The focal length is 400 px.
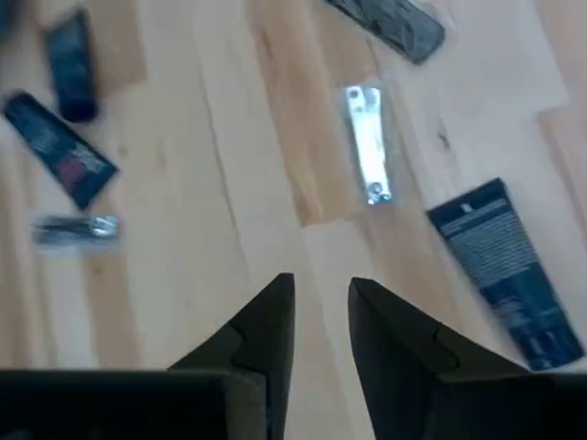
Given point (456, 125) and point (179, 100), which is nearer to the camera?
point (456, 125)

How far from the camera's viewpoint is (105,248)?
0.299 metres

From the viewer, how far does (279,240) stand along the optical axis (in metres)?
0.268

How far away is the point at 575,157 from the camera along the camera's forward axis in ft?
0.759

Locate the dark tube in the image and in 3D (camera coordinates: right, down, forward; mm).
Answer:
(502, 276), at (112, 31, 215)

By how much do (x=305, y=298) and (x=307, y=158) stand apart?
0.094m

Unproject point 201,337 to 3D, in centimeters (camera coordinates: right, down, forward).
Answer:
(-6.4, 8.2, 27.4)

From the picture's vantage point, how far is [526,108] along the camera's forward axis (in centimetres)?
24.0

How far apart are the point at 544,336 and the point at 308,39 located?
231 mm

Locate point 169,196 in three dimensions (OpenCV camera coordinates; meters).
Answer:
(-0.092, -0.018, 0.291)

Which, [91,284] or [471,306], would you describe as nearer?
[471,306]

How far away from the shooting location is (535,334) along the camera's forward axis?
0.667ft

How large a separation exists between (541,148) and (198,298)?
0.778 ft

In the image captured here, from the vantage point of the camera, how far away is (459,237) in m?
0.231

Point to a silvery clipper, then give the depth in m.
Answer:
(367, 142), 0.256 m

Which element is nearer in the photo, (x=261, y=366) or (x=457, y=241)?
(x=261, y=366)

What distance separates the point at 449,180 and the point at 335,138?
0.077 m

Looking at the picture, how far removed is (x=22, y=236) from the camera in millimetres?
319

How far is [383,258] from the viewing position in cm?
25.1
